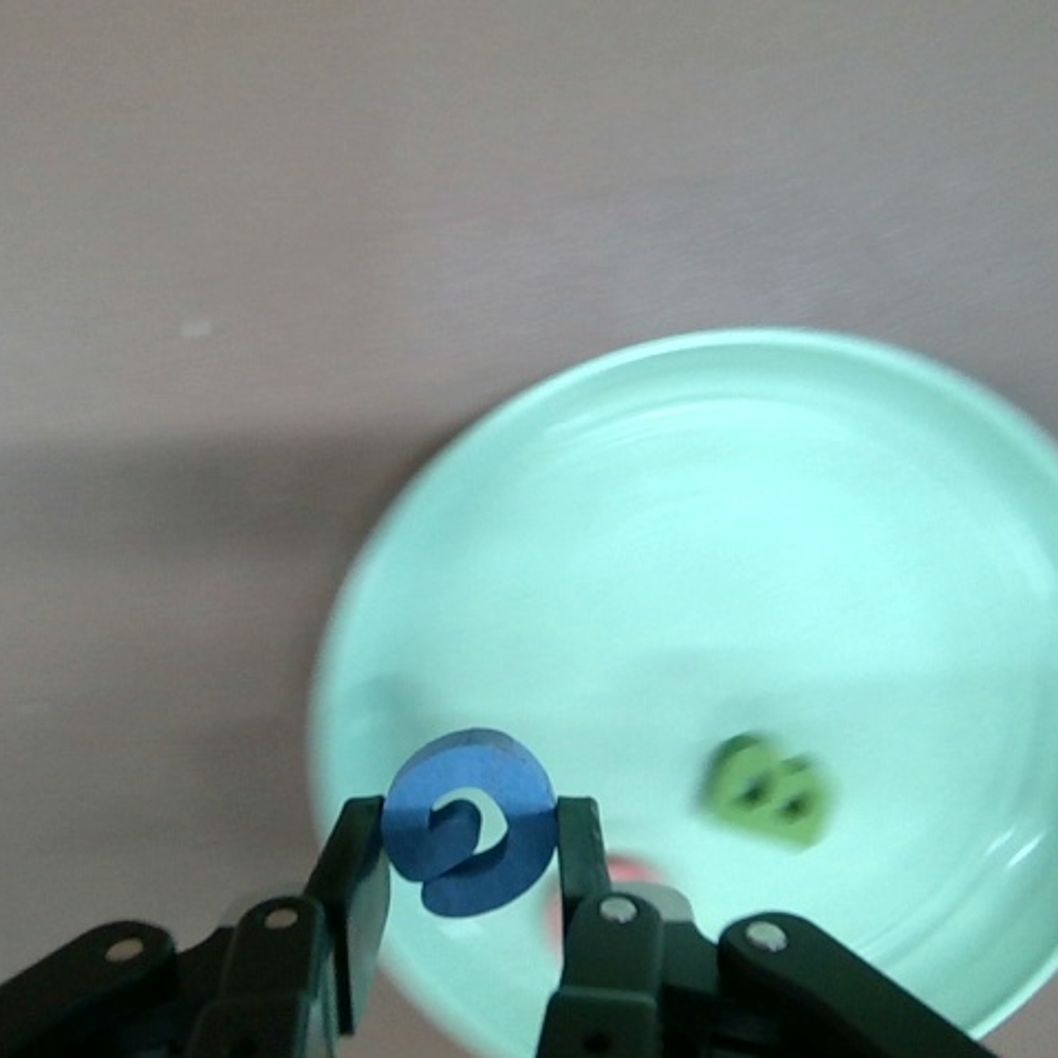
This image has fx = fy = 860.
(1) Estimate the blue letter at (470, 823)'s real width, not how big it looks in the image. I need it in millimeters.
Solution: Close to 31 mm.
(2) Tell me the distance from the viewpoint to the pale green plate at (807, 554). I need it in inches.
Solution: Depth: 8.4 in.
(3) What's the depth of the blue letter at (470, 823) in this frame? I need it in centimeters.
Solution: 15.1 cm from the camera.
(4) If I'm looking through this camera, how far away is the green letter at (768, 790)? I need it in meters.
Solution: That's 0.220 m.
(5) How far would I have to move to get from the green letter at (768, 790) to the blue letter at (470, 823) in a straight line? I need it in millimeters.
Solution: About 101 mm apart.
